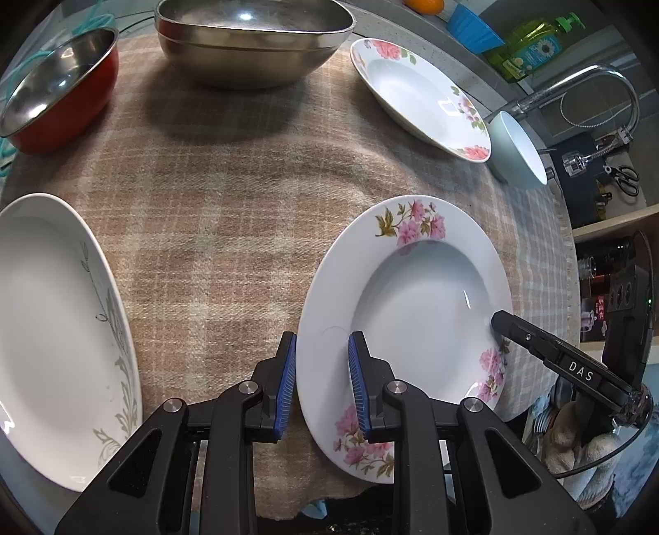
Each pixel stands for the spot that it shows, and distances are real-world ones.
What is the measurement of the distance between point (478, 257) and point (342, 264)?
4.85 inches

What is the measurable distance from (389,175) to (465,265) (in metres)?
0.09

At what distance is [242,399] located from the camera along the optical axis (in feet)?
0.23

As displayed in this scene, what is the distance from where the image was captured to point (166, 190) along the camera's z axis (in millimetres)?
124

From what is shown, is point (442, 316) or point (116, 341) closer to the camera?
point (116, 341)

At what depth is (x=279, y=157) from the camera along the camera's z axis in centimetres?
15.1

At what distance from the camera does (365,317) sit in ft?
0.48

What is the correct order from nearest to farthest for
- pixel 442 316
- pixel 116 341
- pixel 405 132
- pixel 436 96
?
pixel 116 341 < pixel 442 316 < pixel 405 132 < pixel 436 96

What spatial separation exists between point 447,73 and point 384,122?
330 millimetres

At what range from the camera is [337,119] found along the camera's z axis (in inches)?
6.94

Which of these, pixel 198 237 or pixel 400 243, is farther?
pixel 400 243

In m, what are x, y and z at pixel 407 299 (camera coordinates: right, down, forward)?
(0.055, 0.017, 0.163)

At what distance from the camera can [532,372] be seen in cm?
25.9

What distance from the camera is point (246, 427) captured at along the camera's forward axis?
64 millimetres

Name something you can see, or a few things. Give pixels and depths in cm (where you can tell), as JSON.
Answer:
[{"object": "red steel-lined bowl", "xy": [58, 91]}, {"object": "pale blue bowl", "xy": [519, 152], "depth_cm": 19.5}, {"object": "faucet", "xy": [552, 89]}, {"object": "large steel bowl", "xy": [251, 45]}]

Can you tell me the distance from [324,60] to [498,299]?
0.24 meters

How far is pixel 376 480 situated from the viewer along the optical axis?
120mm

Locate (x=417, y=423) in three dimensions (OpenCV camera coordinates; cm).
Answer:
(2.6, 4.3, 6.0)
